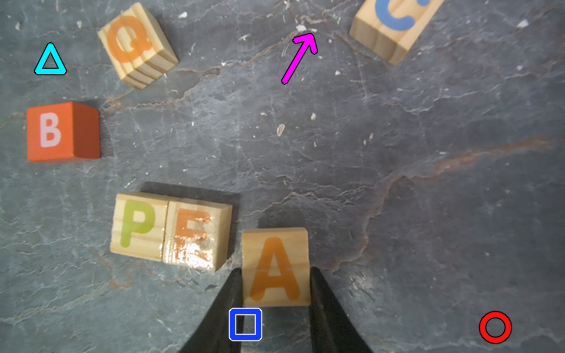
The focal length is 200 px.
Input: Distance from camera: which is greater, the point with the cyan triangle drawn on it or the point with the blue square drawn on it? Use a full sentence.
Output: Ranking the point with the cyan triangle drawn on it and the point with the blue square drawn on it by depth, the farther comes out as the point with the cyan triangle drawn on it.
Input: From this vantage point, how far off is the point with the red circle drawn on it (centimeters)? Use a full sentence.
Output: The point with the red circle drawn on it is at a depth of 9.7 centimetres.
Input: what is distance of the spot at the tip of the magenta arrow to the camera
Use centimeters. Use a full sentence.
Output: From the look of it, the spot at the tip of the magenta arrow is 11.2 centimetres from the camera.
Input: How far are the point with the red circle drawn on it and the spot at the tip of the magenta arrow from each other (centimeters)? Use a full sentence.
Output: The spot at the tip of the magenta arrow lies at a distance from the point with the red circle drawn on it of about 16.9 centimetres.
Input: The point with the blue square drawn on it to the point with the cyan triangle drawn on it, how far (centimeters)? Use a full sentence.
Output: The distance of the point with the blue square drawn on it from the point with the cyan triangle drawn on it is about 20.1 centimetres.
